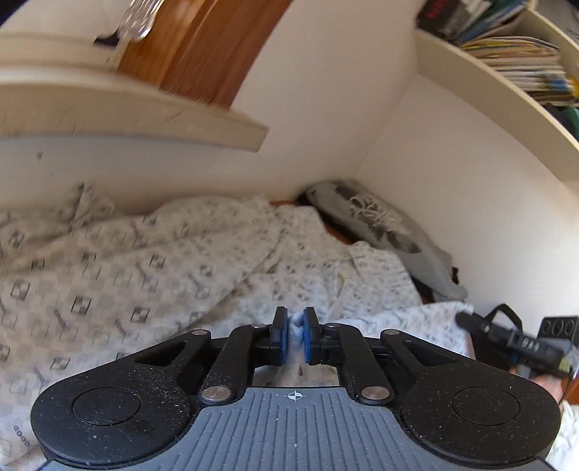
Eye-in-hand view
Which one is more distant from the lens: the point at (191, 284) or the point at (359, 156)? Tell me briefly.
The point at (359, 156), by depth.
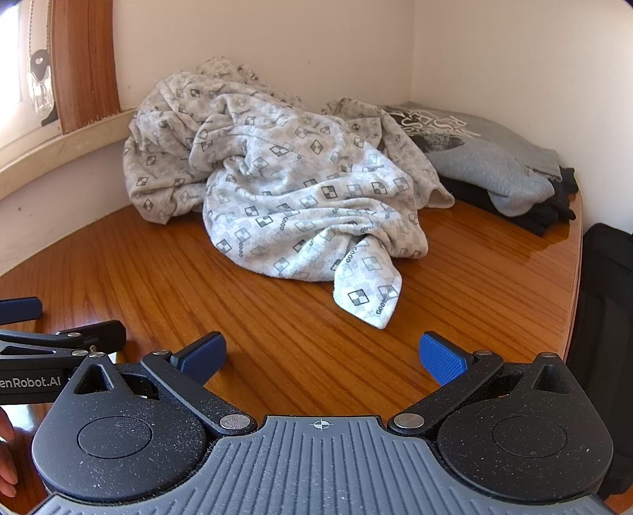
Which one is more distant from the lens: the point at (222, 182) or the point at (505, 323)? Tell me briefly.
The point at (222, 182), by depth.
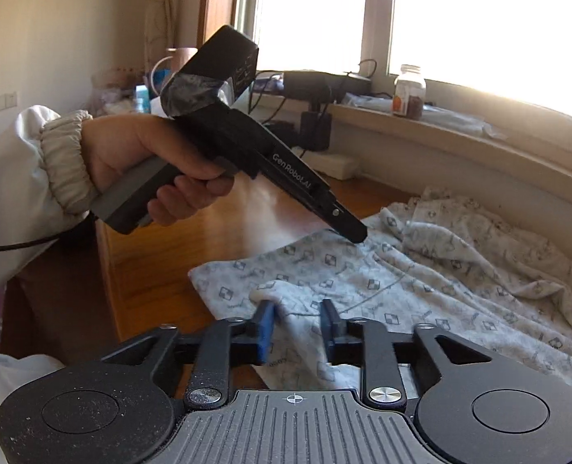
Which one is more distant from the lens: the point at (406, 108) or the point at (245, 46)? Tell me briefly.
The point at (406, 108), by depth.
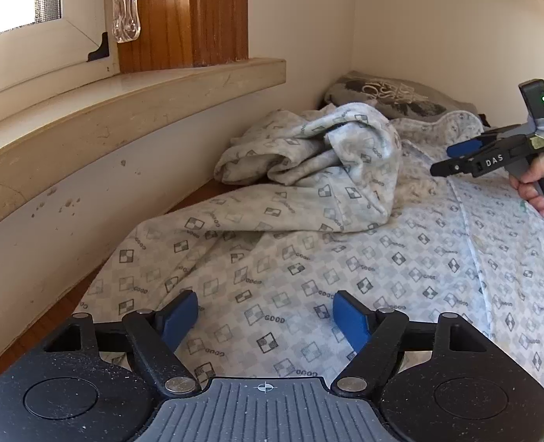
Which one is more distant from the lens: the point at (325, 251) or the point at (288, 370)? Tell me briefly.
The point at (325, 251), by depth.
